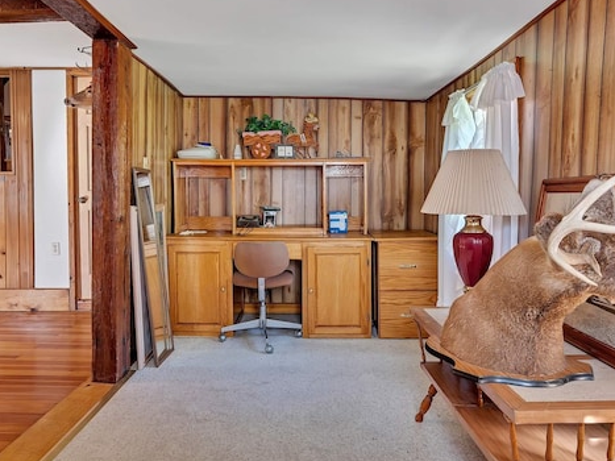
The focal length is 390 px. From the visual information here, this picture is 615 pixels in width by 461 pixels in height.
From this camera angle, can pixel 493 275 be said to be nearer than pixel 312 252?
Yes

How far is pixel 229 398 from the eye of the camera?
226 cm

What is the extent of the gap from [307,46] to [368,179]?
156 cm

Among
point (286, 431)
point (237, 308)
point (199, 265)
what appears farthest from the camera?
point (237, 308)

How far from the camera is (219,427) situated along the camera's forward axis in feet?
6.46

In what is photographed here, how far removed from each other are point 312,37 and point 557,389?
212 centimetres

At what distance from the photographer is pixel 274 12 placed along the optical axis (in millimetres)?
2018

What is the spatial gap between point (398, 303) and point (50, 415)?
246 centimetres

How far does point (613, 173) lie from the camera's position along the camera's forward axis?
5.29ft

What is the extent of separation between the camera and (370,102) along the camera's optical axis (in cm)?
387

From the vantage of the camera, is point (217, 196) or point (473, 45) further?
point (217, 196)

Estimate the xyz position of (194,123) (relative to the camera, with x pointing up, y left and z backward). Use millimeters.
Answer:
(1052, 1113, -3775)

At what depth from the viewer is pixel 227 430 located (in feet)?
6.40

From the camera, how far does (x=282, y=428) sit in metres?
1.97

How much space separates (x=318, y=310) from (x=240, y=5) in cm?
226

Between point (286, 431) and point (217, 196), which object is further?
point (217, 196)

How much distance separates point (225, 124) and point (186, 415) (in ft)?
8.68

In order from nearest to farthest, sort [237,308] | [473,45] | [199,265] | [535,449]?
[535,449]
[473,45]
[199,265]
[237,308]

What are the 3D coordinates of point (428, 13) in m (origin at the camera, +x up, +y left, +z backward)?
(1.14, -0.63, -2.07)

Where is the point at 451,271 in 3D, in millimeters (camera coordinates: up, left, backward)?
(-309, -1073, -3025)

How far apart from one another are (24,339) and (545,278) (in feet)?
11.3

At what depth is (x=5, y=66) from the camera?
128 inches

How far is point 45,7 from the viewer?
6.67ft
